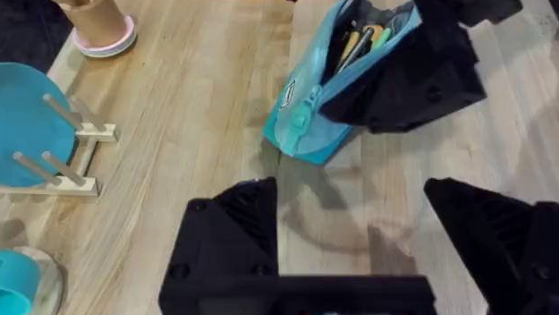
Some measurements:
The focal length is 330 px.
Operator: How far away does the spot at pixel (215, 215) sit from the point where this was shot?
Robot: 13.4 cm
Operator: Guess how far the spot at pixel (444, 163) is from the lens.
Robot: 35.7 cm
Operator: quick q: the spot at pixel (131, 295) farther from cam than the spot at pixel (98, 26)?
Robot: no
